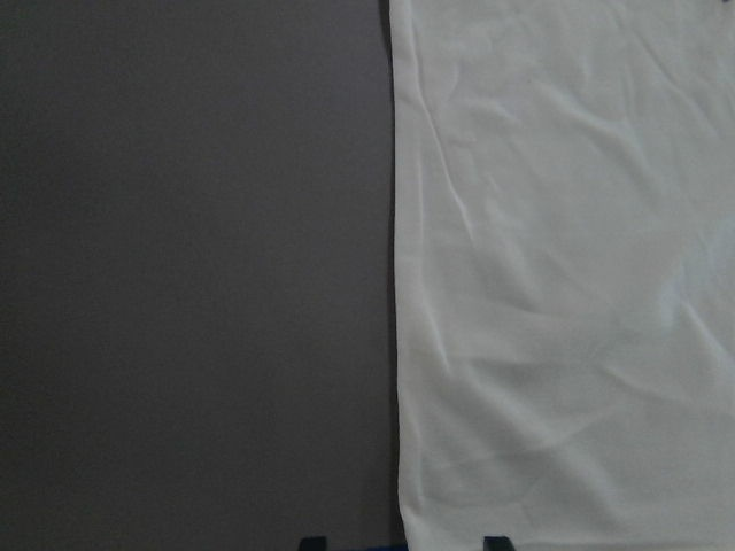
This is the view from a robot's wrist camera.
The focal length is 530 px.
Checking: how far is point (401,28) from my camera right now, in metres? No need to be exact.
0.20 m.
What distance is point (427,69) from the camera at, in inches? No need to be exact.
8 in.
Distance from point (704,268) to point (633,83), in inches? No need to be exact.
3 in.
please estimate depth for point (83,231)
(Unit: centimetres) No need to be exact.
17 cm.
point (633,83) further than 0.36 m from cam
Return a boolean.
False
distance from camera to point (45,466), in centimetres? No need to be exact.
16 cm.
